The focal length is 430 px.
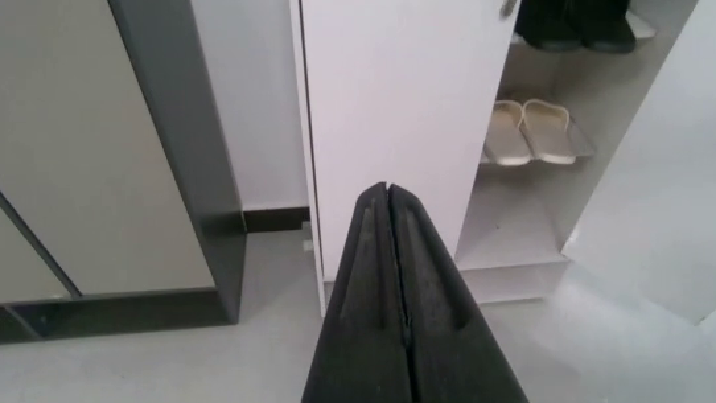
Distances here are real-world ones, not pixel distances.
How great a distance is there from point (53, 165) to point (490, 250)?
2.335 ft

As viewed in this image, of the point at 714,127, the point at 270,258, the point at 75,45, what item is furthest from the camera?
the point at 270,258

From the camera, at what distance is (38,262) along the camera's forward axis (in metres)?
0.663

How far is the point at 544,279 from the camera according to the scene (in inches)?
34.34

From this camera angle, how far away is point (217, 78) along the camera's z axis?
2.529 feet

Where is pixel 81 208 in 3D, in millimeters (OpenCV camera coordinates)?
(-391, 10, 599)

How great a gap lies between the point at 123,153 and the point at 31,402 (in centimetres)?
54.2

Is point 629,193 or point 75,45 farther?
point 629,193

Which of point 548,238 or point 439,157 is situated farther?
point 548,238

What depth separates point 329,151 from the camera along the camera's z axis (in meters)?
0.571

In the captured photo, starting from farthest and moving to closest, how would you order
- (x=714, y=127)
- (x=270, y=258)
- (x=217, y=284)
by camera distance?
1. (x=270, y=258)
2. (x=217, y=284)
3. (x=714, y=127)

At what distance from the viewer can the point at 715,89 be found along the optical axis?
1.755 feet

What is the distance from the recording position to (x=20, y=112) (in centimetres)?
49.2

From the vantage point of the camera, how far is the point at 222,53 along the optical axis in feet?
2.430

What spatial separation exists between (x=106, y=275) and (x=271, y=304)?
31.5 centimetres

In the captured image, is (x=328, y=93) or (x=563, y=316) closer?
(x=328, y=93)

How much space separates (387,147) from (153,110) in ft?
0.964

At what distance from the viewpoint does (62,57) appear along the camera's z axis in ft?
1.497

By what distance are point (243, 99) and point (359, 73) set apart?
0.371 meters

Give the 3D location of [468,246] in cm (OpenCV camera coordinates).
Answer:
(21.1, 8.7, 82.2)

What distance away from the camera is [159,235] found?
25.71 inches

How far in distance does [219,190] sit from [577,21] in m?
0.621

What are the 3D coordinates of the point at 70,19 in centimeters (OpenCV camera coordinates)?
(-29.0, -18.4, 43.3)
